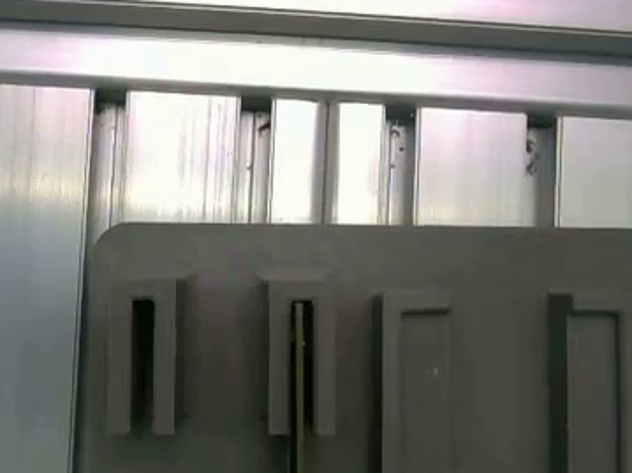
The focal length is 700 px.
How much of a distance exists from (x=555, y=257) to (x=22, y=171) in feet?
0.47

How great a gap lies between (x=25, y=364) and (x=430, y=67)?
0.449 ft

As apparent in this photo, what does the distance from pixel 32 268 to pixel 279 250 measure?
66 mm

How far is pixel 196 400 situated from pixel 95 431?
1.07 inches

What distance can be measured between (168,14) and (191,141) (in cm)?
3.6

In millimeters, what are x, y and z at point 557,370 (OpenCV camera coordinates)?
(62, 34, 184)

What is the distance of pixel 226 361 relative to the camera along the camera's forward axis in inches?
6.99

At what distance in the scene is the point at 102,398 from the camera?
17.5cm

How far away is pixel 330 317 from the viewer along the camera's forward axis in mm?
159

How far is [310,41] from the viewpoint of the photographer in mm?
196

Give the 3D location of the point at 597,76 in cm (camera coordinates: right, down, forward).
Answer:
(7.9, -4.5, 20.4)

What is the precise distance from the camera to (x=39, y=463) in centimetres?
17.6

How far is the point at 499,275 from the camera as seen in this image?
0.615ft

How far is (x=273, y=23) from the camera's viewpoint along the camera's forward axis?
0.19 m

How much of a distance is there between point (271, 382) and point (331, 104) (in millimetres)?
80

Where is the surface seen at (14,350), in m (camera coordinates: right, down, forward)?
(-0.080, 0.030, 0.178)

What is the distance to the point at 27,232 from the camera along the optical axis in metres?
0.18

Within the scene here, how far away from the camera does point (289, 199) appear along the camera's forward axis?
19.0 cm
